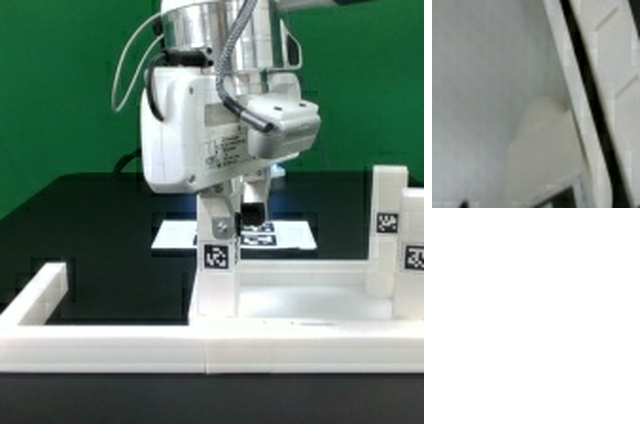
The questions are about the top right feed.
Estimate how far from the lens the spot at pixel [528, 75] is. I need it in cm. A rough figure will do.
17
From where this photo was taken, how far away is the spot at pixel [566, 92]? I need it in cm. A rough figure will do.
17
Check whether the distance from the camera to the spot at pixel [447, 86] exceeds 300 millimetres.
no
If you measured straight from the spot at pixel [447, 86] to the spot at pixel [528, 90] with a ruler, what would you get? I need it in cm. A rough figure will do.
4
